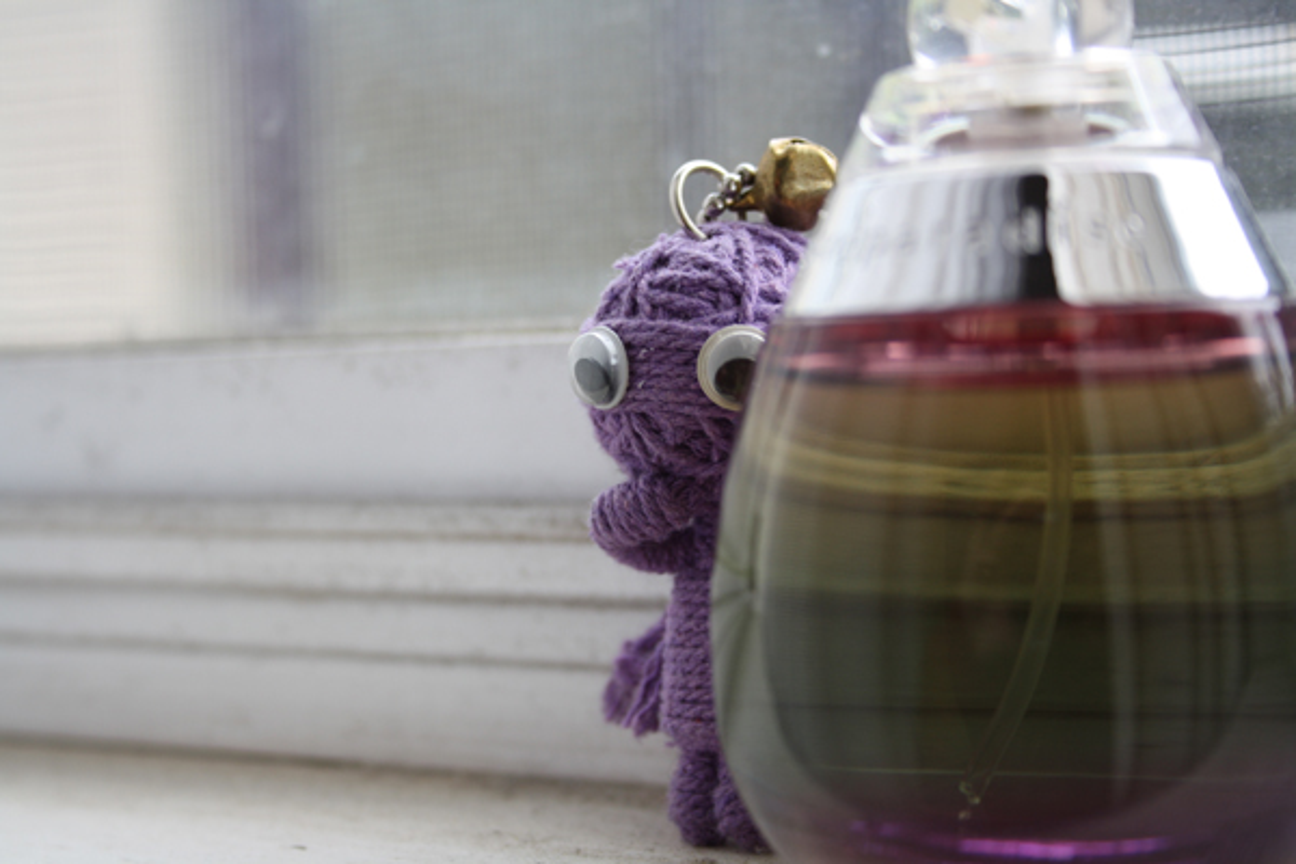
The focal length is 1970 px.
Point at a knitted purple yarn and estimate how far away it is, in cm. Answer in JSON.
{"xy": [681, 487], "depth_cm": 17.7}
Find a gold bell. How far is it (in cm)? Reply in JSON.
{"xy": [791, 184], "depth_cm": 18.2}
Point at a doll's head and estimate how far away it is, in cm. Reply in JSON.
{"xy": [675, 340], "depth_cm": 17.1}
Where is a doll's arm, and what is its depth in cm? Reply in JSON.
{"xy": [651, 521], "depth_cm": 17.7}
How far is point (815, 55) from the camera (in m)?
0.21
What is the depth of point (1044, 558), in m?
0.14
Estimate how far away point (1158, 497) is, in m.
0.14
